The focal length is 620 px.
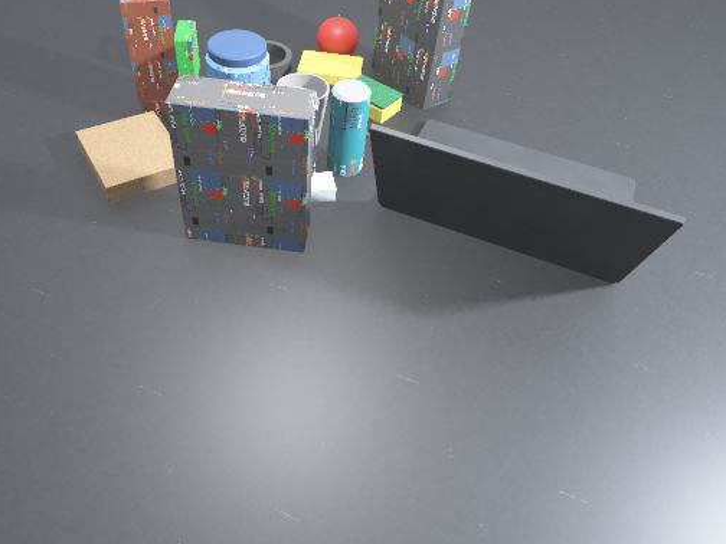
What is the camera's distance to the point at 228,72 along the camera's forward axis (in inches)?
33.17

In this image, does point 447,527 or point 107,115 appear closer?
point 447,527

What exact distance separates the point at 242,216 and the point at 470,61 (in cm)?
62.7

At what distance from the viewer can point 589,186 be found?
0.942m

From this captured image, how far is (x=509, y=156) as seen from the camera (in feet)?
3.193

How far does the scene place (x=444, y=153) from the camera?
675 millimetres

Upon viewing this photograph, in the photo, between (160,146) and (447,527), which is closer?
(447,527)

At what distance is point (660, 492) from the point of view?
644 millimetres

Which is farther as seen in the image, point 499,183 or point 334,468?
point 499,183

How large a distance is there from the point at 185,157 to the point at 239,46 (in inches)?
9.15

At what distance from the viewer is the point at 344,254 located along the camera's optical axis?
0.819 m

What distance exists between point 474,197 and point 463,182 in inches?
1.41

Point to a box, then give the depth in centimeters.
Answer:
(150, 41), 87.6 centimeters

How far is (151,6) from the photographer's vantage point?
84.2cm

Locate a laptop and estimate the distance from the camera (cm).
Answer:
(519, 199), 70.9 cm

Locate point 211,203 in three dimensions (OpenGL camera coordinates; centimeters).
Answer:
(-18.8, 8.4, -75.9)

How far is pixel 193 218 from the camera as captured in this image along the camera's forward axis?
78.0 cm

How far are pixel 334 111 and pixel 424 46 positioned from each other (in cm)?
24.1

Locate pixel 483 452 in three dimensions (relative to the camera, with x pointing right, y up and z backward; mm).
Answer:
(123, -186, -652)
